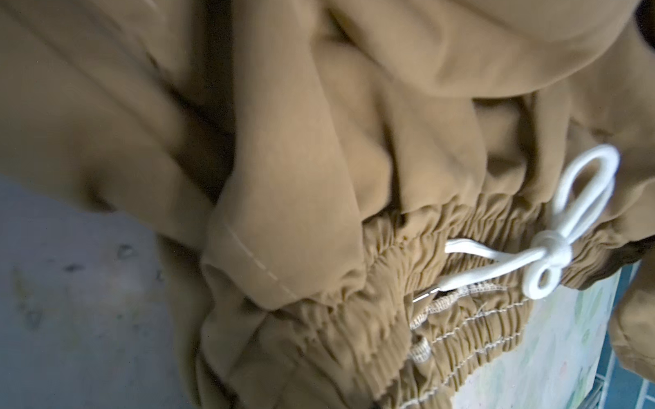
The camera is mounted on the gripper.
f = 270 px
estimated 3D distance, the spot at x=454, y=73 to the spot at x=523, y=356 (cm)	27
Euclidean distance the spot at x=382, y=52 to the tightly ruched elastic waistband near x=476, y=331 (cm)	15
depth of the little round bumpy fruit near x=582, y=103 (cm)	Not in frame
